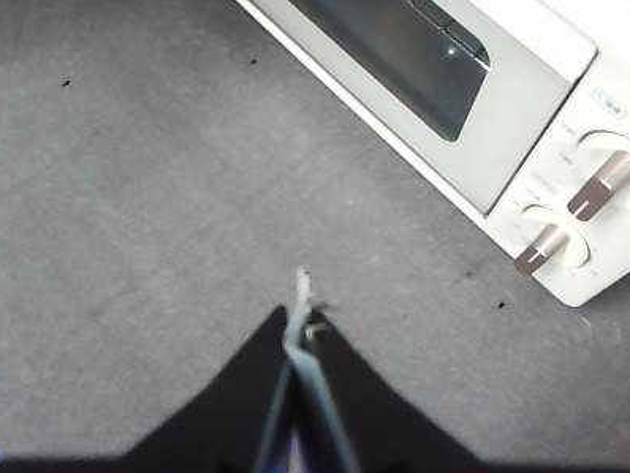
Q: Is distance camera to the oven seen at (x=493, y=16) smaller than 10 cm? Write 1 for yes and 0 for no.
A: 0
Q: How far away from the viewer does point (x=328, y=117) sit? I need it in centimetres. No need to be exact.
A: Approx. 45 cm
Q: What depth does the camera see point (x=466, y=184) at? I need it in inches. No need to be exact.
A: Approx. 15 in
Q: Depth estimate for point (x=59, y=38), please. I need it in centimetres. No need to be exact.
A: Approx. 46 cm
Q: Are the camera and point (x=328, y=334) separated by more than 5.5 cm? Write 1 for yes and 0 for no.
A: 1
